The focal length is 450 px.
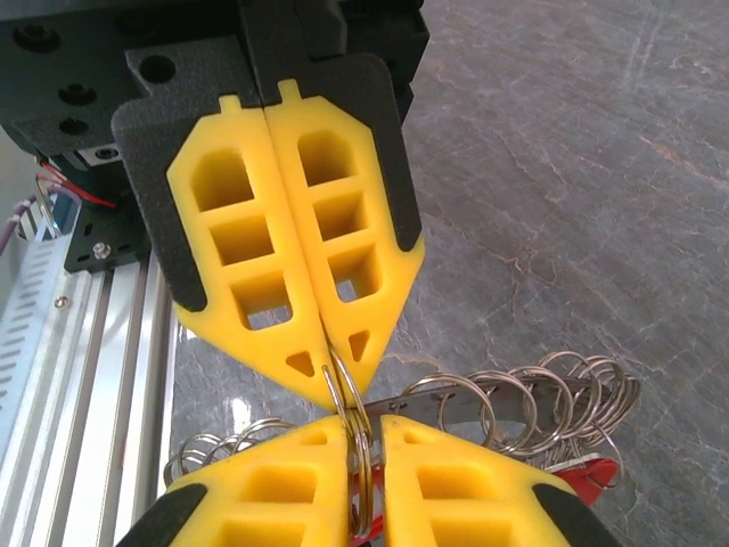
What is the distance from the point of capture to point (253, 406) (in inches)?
10.66

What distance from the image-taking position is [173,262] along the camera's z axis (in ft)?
0.27

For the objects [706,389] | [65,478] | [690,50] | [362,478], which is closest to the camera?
[362,478]

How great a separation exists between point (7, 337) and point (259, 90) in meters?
0.37

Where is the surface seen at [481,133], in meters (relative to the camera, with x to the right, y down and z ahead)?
(0.100, -0.121, 0.394)

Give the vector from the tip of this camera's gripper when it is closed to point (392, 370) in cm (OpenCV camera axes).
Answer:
(1.4, 2.6, 17.8)

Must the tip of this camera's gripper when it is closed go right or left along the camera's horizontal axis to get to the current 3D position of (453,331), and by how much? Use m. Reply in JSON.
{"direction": "right", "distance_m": 0.053}

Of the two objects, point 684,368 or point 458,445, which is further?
point 684,368

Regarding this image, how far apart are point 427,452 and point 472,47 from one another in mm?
509

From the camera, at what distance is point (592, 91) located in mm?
407

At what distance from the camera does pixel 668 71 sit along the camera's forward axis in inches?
16.00

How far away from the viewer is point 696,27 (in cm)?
44.2

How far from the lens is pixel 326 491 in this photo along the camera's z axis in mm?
63

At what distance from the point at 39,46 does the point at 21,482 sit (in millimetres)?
289

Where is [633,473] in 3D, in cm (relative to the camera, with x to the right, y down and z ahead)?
(13.1, 10.0, 21.7)

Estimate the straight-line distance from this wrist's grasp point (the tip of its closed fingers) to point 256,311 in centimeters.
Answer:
3.7

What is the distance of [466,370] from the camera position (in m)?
0.26

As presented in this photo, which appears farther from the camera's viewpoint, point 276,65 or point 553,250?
point 553,250

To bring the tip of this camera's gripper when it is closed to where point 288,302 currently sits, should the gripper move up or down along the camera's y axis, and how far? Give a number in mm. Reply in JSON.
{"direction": "up", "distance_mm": 28}

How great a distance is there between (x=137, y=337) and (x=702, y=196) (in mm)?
416

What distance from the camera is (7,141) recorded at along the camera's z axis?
0.53 metres

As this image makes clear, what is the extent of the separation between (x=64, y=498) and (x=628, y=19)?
0.64 meters

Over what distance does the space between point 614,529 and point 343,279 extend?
0.20m

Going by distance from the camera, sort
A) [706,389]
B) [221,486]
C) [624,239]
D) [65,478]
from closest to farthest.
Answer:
[221,486] < [706,389] < [65,478] < [624,239]

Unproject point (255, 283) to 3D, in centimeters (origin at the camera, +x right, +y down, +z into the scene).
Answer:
(-2.2, 0.3, 8.8)

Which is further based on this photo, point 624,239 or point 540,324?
point 624,239

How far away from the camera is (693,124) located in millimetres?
359
